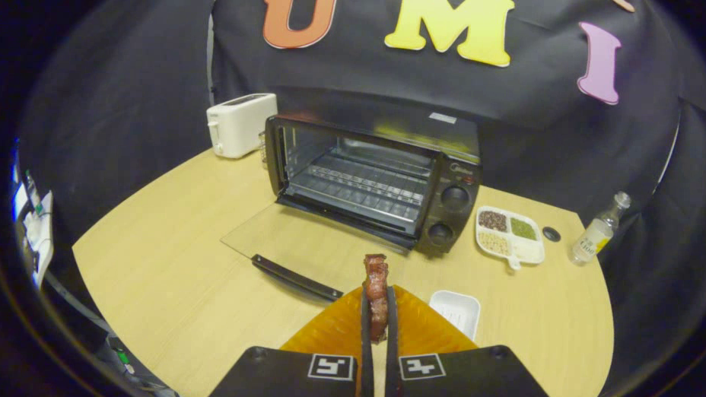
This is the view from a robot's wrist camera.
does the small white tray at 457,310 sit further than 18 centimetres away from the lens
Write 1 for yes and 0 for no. 1
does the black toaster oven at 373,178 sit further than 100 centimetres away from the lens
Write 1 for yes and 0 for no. 0
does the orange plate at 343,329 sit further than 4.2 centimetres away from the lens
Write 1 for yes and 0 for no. 1
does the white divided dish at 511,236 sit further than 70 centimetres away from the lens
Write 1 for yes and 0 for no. 0
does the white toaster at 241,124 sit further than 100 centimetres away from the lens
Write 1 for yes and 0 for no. 0
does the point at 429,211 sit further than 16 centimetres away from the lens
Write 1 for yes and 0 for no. 1
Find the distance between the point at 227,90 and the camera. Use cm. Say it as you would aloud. Eighty-two centimetres
